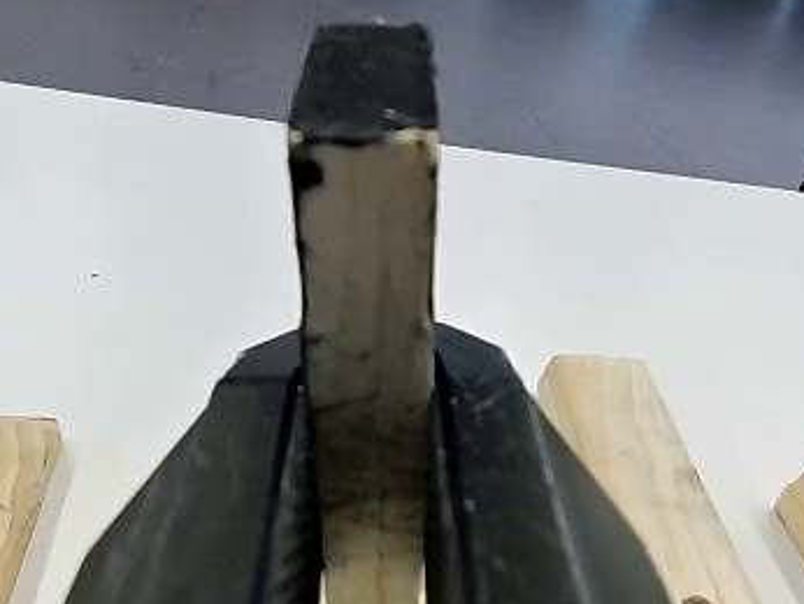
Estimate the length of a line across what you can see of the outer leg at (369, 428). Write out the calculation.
Real size ≈ 1.2 cm
Opposite edges: (312, 428), (431, 428)
Size in the image = 431 - 312 = 119 px
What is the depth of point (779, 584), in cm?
17.5
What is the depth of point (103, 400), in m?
0.186
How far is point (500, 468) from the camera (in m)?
0.063
